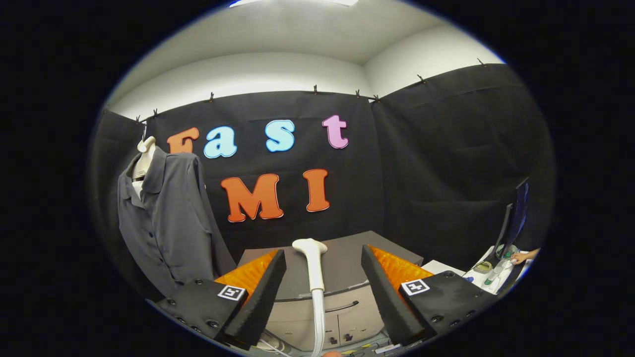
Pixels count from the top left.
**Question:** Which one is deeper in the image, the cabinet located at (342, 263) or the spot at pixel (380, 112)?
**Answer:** The spot at pixel (380, 112) is the more distant one.

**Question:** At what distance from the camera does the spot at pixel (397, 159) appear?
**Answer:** About 1162 mm.

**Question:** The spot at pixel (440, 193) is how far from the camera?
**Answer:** I'd estimate 855 mm.

